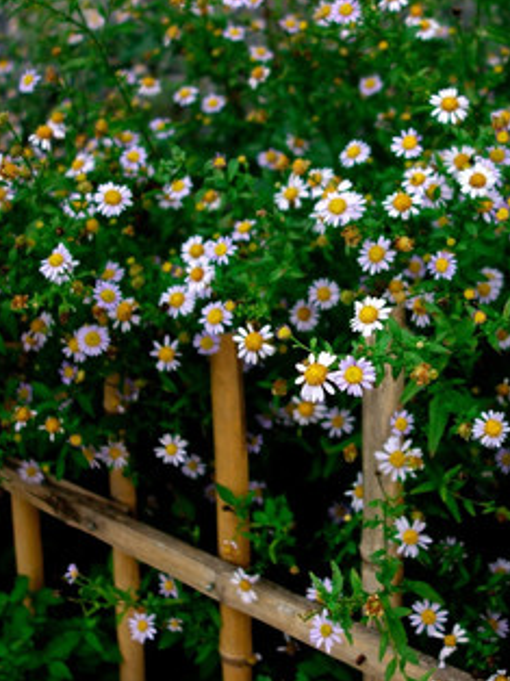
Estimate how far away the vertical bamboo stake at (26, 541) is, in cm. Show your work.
Opposite edges: (23, 497), (31, 588)
Real size ≈ 6.7 cm
Apparent size = sqrt((31 - 23)^2 + (588 - 497)^2) = 91 px
Focal length ≈ 1340 px
Depth = focal length * real size / apparent size = 1340 * 6.7 / 91 = 98.7 cm
